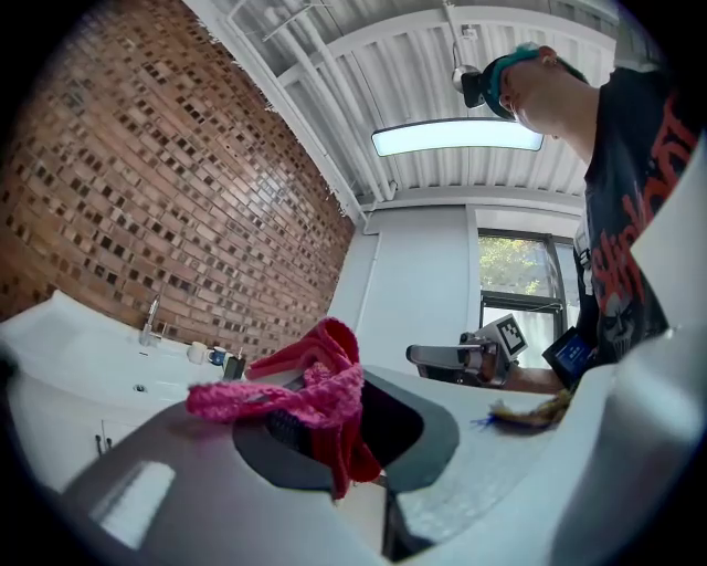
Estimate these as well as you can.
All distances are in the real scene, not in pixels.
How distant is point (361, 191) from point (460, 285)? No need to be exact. about 167 centimetres
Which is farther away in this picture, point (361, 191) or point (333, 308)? point (361, 191)
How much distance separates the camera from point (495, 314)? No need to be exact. about 127 centimetres
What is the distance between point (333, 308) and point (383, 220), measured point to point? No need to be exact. about 119 centimetres
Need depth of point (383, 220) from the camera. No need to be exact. about 193 centimetres
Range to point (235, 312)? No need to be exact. about 90 centimetres
